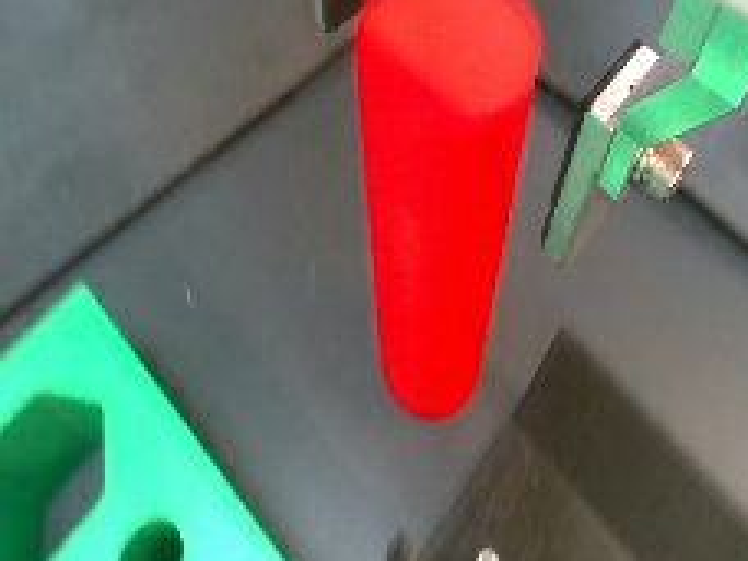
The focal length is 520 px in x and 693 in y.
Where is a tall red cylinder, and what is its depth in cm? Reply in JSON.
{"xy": [447, 54], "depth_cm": 13.2}
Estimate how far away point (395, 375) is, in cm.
22.6
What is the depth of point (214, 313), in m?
0.268
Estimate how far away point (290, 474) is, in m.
0.231
